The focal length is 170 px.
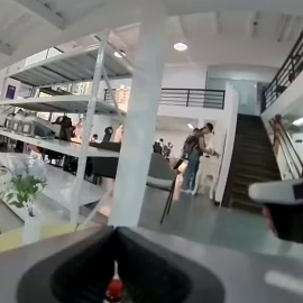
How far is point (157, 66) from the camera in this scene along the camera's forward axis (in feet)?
4.964

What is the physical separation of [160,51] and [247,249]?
90.39 inches

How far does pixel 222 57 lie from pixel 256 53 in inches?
52.51

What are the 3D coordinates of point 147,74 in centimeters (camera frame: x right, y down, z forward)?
(-1.7, -69.7, 146.4)

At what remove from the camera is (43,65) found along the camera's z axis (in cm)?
146.7

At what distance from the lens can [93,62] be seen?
1.416m

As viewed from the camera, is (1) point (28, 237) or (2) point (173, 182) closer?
(1) point (28, 237)

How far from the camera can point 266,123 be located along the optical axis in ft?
17.937

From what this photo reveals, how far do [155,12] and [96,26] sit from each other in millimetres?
903

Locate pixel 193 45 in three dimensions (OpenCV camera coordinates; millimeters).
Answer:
(1915, -4351, 6448)

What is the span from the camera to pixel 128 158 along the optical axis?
1.495 meters

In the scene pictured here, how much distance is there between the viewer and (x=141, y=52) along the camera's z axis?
1490 millimetres

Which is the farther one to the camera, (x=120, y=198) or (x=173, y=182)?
(x=173, y=182)

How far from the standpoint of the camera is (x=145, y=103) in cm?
146.6

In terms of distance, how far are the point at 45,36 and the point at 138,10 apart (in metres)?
1.834

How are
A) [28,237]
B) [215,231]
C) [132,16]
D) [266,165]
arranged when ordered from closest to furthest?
[28,237] < [132,16] < [215,231] < [266,165]

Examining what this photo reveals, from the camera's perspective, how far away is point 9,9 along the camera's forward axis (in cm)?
149.5

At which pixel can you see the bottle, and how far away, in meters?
(113, 289), 0.338 meters
